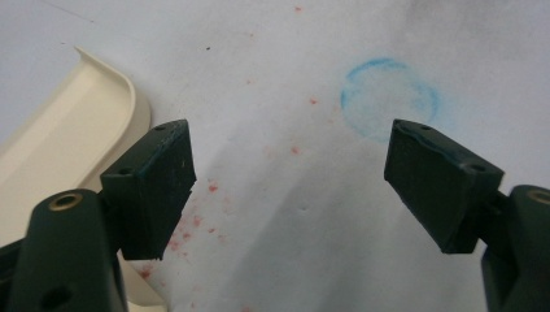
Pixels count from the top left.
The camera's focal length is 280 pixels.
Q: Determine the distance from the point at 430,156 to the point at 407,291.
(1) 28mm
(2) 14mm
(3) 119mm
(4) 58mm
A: 4
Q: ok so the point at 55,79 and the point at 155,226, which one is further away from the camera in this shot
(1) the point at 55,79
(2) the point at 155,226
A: 1
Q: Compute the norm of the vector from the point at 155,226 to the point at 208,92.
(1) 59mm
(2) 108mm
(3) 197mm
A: 2
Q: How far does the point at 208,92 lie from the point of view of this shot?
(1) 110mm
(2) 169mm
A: 2
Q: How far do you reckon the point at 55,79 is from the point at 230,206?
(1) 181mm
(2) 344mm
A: 1
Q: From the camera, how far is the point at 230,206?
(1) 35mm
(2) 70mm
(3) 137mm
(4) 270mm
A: 3
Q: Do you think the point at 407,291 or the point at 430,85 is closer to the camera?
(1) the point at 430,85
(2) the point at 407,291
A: 2
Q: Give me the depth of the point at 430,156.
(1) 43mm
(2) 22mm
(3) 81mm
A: 3
